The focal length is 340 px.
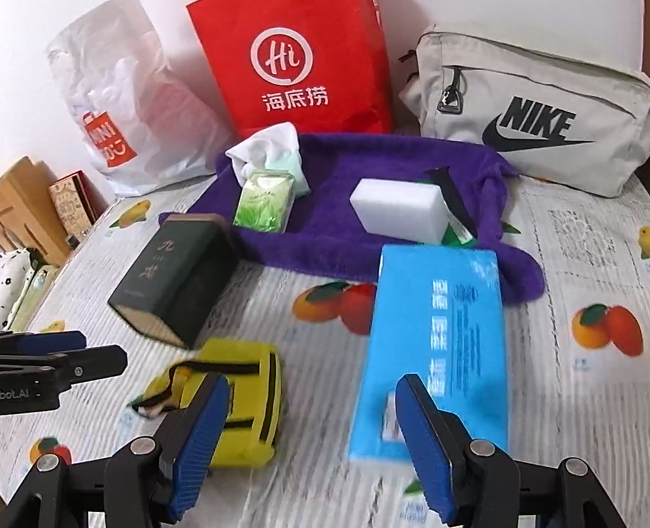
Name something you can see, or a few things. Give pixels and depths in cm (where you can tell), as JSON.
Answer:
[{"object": "purple towel", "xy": [328, 211], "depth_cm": 38.0}, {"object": "yellow pouch", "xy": [233, 404]}]

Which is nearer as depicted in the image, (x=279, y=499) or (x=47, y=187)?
(x=279, y=499)

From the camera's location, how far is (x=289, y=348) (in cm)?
27.5

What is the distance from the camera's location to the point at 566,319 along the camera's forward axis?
0.772ft

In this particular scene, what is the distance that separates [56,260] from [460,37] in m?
1.199

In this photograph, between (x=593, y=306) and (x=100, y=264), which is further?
(x=100, y=264)

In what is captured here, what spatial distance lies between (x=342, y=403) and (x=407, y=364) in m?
0.075

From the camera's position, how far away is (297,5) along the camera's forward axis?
12.81 inches

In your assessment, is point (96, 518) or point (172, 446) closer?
point (172, 446)

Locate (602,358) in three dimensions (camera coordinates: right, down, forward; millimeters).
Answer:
(229, 70, 203)

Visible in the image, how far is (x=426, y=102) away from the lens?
1.328 ft

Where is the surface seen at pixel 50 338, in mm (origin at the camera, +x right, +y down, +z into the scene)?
(-201, 50, 186)

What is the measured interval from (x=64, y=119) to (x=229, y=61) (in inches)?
22.33

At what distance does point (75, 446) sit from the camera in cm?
23.0

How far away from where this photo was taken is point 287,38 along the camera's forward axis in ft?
1.184

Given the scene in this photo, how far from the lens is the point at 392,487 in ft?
0.598

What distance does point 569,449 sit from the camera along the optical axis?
16.6 cm

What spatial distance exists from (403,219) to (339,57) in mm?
234
